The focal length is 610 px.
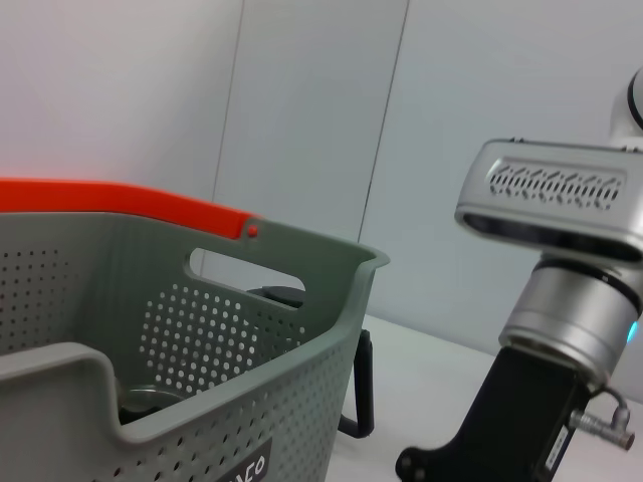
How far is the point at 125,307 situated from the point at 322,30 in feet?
1.421

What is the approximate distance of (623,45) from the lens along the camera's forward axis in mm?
777

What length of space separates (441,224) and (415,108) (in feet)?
0.573

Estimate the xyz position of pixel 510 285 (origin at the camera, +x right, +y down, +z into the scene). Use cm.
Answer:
(27.4, 5.7, 86.0)

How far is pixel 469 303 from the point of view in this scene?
34.97 inches

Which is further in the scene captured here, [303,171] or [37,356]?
[303,171]

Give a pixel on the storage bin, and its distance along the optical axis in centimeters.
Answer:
(200,350), 49.4 centimeters

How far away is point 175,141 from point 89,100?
4.10 inches

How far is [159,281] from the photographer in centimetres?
50.3

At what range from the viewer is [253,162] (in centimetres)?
68.7

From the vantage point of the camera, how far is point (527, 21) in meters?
0.825

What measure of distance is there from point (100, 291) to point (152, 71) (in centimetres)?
19.0

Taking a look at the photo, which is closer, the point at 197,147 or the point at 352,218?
the point at 197,147

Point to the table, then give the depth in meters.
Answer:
[423, 350], 0.826 meters

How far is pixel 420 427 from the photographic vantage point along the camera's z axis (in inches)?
23.28

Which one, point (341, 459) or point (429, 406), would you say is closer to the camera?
point (341, 459)

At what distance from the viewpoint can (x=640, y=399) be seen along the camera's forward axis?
796mm

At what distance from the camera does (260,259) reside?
1.546 ft

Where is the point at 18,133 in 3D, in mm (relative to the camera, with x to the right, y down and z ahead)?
(-204, -77, 427)
